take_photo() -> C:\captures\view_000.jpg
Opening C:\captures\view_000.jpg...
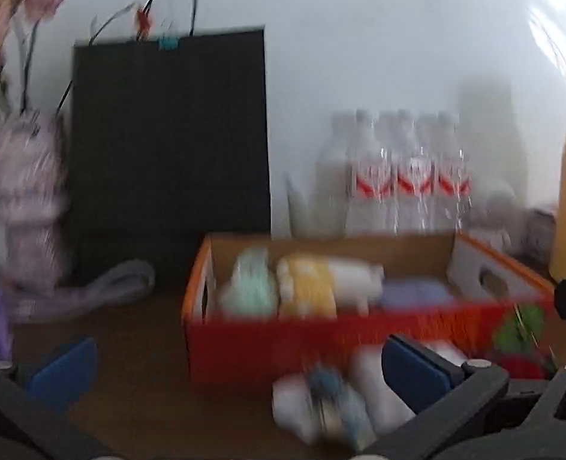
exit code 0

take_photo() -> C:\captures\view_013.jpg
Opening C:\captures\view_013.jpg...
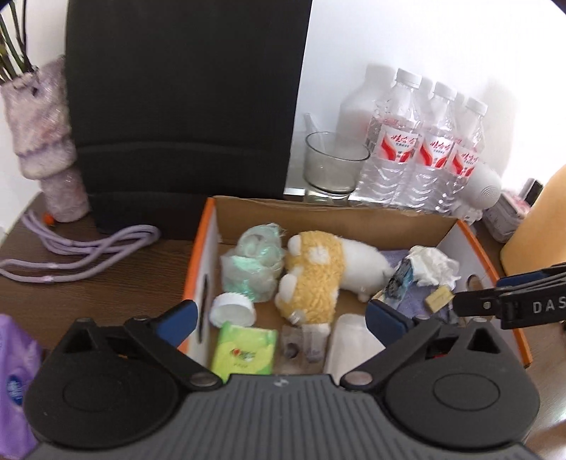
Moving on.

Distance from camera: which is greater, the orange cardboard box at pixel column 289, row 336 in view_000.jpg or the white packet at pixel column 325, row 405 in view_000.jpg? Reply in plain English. From the camera's viewpoint, the farther of the orange cardboard box at pixel column 289, row 336 in view_000.jpg and the white packet at pixel column 325, row 405 in view_000.jpg is the orange cardboard box.
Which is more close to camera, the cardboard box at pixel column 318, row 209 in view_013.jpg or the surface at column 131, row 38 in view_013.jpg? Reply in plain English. Of the cardboard box at pixel column 318, row 209 in view_013.jpg and the surface at column 131, row 38 in view_013.jpg, the one in front from the camera's view is the surface at column 131, row 38 in view_013.jpg.
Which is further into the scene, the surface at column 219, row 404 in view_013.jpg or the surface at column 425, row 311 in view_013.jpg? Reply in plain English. Checking the surface at column 219, row 404 in view_013.jpg against the surface at column 425, row 311 in view_013.jpg, the farther from the camera turns out to be the surface at column 425, row 311 in view_013.jpg.
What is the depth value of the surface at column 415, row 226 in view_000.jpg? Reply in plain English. The surface at column 415, row 226 in view_000.jpg has a depth from the camera of 61.4cm.
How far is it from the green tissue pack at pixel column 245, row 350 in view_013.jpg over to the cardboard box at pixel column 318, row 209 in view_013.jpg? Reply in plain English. From the green tissue pack at pixel column 245, row 350 in view_013.jpg to the cardboard box at pixel column 318, row 209 in view_013.jpg it is 16.2cm.
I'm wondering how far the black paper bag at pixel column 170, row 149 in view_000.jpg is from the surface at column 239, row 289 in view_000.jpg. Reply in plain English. The segment joining the surface at column 239, row 289 in view_000.jpg and the black paper bag at pixel column 170, row 149 in view_000.jpg has a length of 19.0cm.
